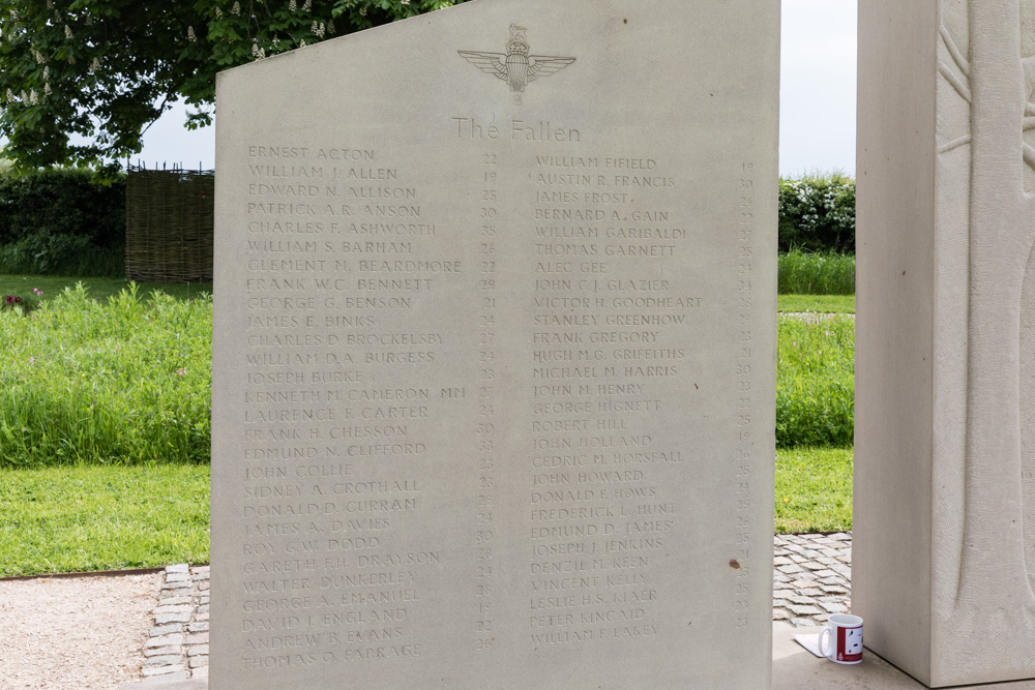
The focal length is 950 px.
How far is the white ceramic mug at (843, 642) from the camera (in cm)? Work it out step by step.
Edge pixels: (841, 613), (842, 664)
Real size: about 21.5 cm
Size in pixels = sqrt((842 - 841)^2 + (664 - 613)^2) = 51 px
Distance from the camera = focal length * real size / size in pixels = 950 * 21.5 / 51 = 400.5 cm
